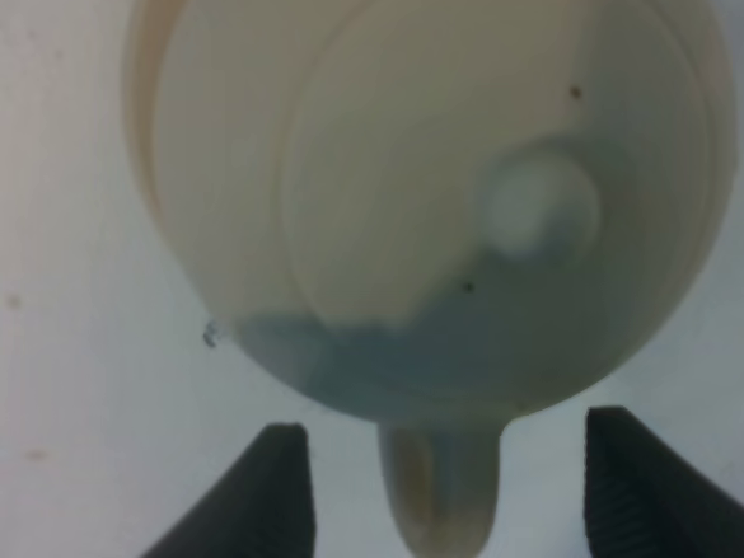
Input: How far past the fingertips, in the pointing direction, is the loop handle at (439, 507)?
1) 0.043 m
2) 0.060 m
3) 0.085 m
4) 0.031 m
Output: 1
